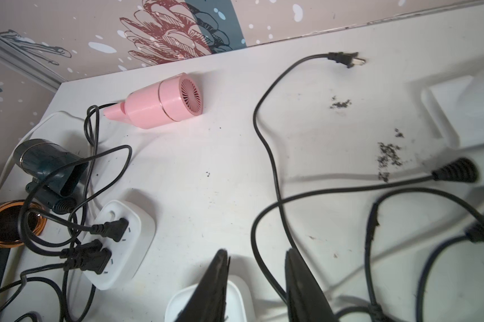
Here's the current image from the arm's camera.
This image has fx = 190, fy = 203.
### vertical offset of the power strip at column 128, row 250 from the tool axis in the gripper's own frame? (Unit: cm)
14.0 centimeters down.

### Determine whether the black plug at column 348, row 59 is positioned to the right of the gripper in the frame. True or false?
True.

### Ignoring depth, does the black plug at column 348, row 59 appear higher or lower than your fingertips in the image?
Higher.

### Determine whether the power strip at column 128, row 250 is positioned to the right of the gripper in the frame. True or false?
False.

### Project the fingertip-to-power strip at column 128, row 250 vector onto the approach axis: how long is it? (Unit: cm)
11.0 centimeters.

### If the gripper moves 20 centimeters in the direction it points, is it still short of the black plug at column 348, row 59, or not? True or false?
True.

